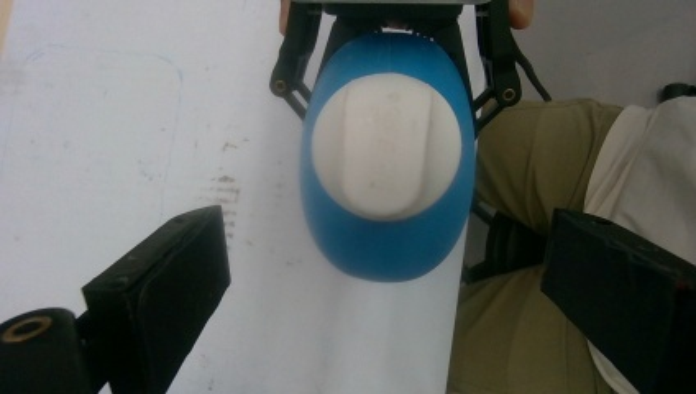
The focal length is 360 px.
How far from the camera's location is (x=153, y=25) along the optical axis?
37.2 cm

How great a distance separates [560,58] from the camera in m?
1.05

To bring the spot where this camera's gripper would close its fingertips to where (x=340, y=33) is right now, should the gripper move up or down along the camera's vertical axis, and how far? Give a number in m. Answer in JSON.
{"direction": "up", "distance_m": 0.072}

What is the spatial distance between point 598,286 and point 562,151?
447 millimetres

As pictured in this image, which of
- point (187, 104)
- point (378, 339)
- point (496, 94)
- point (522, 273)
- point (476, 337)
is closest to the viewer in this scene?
point (496, 94)

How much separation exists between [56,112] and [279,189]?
254 millimetres

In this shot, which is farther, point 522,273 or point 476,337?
point 522,273

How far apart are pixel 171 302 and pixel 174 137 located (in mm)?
335

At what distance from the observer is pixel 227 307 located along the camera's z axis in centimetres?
34.9

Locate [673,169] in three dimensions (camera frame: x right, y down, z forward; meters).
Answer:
(0.343, -0.029, 0.373)

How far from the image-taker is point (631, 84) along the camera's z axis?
1.03 meters

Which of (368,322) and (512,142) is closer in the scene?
(368,322)

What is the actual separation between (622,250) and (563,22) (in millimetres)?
1267

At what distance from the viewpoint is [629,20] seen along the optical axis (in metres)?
1.05

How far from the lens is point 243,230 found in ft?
1.16

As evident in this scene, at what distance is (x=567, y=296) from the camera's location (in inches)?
3.37

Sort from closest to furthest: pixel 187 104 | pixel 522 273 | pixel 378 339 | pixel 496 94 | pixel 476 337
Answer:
1. pixel 496 94
2. pixel 378 339
3. pixel 187 104
4. pixel 476 337
5. pixel 522 273

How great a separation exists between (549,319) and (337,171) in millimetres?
484

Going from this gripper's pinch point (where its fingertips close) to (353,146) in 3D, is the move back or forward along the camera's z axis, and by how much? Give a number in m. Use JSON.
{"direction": "back", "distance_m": 0.034}

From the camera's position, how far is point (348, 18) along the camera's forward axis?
5.44 inches

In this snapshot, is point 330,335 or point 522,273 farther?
point 522,273

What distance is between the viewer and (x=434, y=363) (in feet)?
1.10

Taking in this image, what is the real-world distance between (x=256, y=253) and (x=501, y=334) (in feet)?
1.10

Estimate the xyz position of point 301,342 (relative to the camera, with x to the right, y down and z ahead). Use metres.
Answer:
(-0.046, 0.140, 0.344)

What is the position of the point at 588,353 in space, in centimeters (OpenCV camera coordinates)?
(29.5, 19.2, 43.4)

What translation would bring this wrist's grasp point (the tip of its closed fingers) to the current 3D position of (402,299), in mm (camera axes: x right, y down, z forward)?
(42, 90, 228)

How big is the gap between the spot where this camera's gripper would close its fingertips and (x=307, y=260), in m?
0.25
